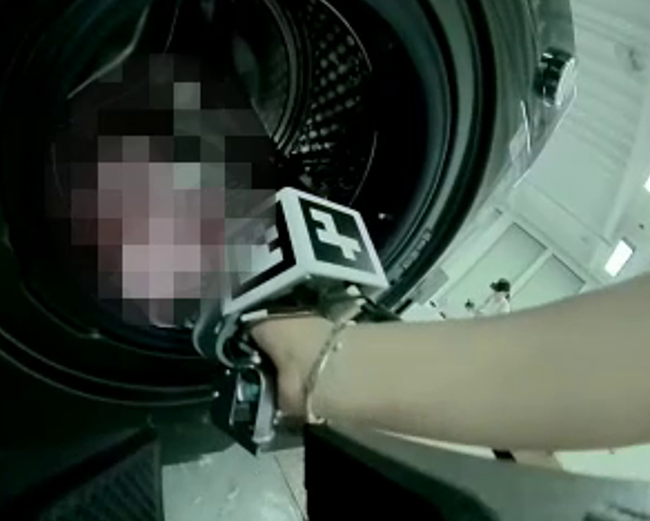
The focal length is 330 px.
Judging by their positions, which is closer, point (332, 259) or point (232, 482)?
point (332, 259)

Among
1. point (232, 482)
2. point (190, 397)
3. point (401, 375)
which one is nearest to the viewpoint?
point (401, 375)

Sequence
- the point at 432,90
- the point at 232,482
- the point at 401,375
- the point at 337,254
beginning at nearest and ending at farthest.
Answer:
the point at 401,375, the point at 337,254, the point at 432,90, the point at 232,482

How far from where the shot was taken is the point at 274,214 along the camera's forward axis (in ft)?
0.667

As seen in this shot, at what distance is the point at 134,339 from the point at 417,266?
1.059 ft

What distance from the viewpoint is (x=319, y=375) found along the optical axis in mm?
182

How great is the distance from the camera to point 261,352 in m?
0.217

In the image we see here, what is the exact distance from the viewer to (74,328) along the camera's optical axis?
223 millimetres

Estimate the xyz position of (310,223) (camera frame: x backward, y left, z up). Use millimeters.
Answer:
(-198, 8, 22)

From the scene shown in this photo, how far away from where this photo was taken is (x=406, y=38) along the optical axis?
0.227m

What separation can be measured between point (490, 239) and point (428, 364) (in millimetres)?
5880

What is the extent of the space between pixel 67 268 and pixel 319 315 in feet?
0.609

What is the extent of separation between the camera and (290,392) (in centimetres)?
19.3

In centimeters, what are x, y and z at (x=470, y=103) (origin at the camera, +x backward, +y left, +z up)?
(-29.4, -13.7, 13.9)

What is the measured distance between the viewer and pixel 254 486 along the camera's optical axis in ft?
1.891

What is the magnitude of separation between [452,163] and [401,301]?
0.627ft

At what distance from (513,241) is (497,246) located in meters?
0.254

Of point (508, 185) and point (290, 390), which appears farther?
point (508, 185)

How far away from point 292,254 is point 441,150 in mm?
207

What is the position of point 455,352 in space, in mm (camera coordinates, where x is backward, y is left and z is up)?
(-159, -63, -43)

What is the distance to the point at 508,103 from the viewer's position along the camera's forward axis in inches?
11.98

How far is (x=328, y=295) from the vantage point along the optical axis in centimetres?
20.7
